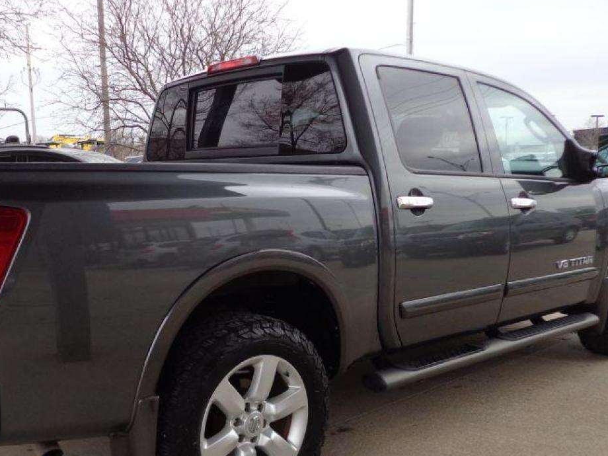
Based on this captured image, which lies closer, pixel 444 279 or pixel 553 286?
pixel 444 279

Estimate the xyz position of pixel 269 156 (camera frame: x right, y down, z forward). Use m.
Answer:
(-0.17, -0.35, 3.54)

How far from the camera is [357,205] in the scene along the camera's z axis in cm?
308

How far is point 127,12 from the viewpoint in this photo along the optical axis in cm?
1401

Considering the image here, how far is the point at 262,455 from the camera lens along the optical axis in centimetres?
285

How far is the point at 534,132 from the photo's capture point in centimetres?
442

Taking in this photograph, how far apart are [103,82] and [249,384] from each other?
1168 cm

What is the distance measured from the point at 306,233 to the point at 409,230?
0.62 m

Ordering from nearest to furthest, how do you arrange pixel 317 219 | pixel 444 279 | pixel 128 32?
pixel 317 219, pixel 444 279, pixel 128 32

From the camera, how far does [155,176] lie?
7.74ft

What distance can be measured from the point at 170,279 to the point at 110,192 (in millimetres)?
357

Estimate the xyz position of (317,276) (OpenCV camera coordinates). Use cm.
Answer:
(5, 20, 287)

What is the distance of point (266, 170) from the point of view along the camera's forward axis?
9.09 feet

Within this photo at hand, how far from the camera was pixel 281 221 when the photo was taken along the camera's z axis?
2.75 metres

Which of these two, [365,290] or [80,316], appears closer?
[80,316]

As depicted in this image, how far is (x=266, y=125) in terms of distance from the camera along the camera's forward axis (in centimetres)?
358

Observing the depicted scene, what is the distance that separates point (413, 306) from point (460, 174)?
30.0 inches

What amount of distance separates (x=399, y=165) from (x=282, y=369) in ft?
3.71

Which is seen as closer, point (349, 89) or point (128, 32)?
point (349, 89)

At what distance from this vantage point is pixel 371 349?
324 cm

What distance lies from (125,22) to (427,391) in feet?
38.3

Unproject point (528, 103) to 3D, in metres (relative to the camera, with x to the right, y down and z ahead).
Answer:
(1.33, -0.74, 4.43)

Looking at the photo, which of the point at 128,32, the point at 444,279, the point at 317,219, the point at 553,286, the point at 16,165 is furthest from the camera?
the point at 128,32
